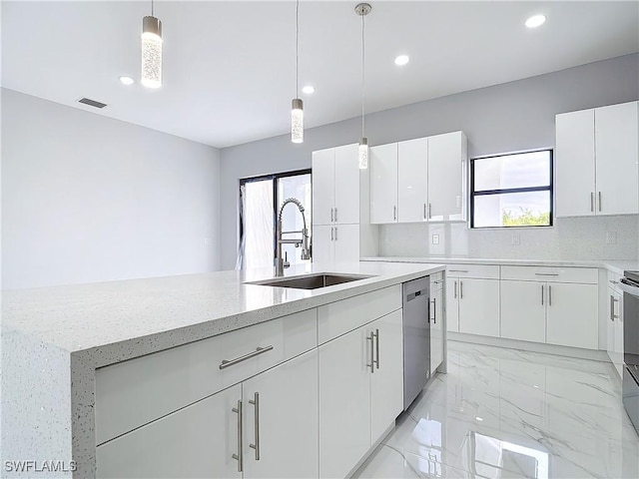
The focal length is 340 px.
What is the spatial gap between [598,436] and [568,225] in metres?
2.34

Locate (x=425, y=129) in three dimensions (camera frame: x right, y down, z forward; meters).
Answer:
(1.38, -1.43, 4.41)

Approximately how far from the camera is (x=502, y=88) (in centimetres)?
392

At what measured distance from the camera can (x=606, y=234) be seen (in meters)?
3.39

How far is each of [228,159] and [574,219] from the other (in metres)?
5.42

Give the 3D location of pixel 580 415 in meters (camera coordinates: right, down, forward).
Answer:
(1.66, 1.12, 2.15)

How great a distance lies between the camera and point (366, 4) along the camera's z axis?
8.49 ft

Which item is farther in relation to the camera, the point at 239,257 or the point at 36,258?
the point at 239,257

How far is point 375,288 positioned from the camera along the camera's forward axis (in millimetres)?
1663

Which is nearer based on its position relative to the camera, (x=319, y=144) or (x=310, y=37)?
(x=310, y=37)

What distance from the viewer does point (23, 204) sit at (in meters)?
3.98

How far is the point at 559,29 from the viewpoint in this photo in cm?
292

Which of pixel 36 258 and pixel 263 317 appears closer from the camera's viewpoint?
pixel 263 317

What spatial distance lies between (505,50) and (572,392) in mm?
3024

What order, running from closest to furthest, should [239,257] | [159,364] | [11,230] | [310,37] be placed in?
1. [159,364]
2. [310,37]
3. [11,230]
4. [239,257]

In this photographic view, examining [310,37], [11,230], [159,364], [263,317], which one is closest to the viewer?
[159,364]

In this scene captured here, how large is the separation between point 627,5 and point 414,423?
3506 mm

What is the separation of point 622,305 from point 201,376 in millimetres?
2869

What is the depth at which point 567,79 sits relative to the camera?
3598 millimetres

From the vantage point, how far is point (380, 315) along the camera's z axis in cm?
174

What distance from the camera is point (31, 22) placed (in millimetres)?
2787

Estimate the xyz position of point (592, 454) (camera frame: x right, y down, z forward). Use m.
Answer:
(1.41, 1.11, 1.75)

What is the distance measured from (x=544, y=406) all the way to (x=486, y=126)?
305cm
